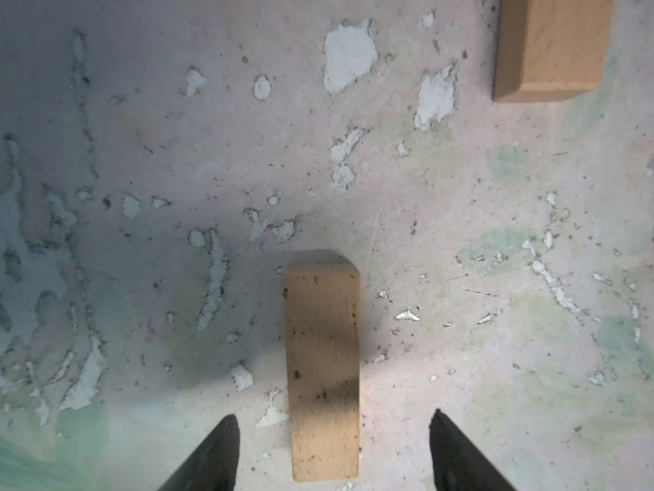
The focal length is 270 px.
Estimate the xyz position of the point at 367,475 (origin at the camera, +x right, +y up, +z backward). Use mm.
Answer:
(21, -107, -131)

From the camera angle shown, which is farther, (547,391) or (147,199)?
(547,391)

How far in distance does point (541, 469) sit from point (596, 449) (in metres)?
0.032

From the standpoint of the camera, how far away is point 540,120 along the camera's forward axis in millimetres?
106

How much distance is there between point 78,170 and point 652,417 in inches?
11.19

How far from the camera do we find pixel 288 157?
0.103 m

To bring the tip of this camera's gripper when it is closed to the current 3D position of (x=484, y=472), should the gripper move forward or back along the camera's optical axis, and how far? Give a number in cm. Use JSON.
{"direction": "back", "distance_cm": 3.1}

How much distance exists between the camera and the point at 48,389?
0.114 metres

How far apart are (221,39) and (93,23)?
0.039 metres

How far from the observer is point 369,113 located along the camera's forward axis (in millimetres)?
102

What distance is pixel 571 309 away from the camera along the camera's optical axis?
122 millimetres

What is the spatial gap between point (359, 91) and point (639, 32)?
10.6cm

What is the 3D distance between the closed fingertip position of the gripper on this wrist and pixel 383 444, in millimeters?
56

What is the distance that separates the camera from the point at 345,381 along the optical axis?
0.348 feet

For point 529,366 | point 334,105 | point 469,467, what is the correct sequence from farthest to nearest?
point 529,366 → point 334,105 → point 469,467

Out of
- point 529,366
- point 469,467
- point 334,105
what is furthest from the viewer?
point 529,366

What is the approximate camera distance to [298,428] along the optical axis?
0.349ft

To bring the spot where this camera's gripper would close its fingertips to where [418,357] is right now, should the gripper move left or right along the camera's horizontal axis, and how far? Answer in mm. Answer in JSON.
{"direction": "right", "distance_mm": 39}

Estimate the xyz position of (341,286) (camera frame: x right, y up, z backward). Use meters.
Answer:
(0.005, -0.014, -0.100)

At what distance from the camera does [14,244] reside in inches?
4.06

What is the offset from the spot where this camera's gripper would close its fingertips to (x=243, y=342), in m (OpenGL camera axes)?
(-0.038, 0.017, -0.022)

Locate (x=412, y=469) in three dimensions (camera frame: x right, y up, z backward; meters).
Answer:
(0.043, -0.106, -0.132)

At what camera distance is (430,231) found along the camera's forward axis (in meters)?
0.111

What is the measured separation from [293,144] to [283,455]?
0.423ft

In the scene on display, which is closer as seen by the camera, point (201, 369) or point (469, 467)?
point (469, 467)

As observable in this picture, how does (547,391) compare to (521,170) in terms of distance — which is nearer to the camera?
(521,170)

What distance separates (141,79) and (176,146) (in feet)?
0.071
